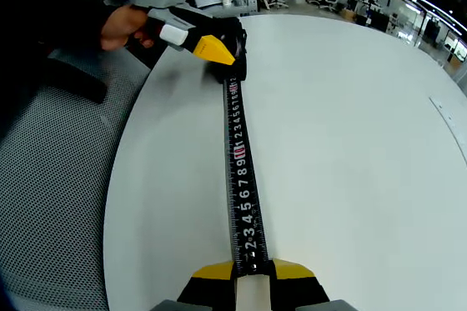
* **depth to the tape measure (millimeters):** 120
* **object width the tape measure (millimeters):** 23
